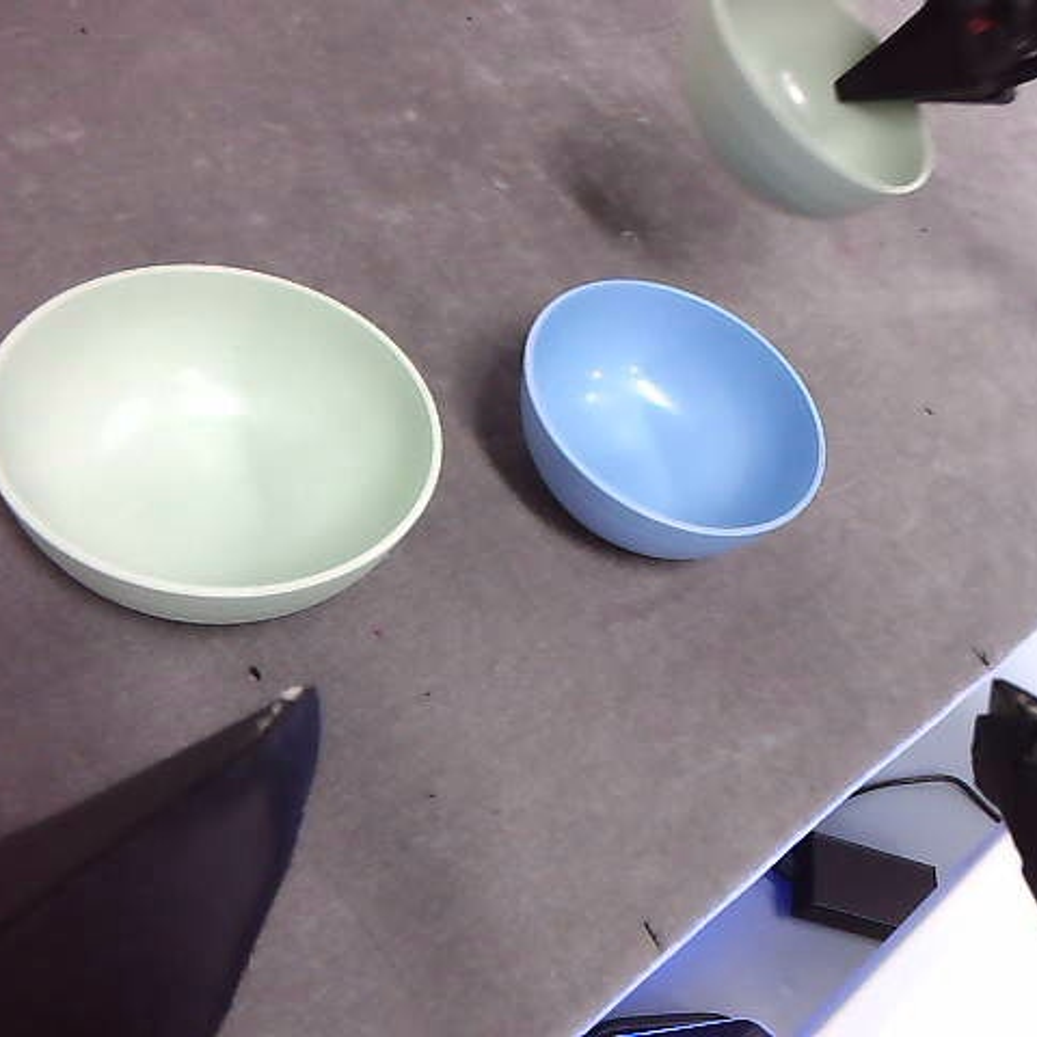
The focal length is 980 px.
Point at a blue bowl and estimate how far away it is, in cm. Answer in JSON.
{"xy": [675, 422], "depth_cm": 47.4}
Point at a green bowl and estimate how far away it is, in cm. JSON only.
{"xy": [208, 443], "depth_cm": 37.2}
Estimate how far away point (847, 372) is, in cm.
56.6
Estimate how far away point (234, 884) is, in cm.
10.5
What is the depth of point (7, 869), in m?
0.085
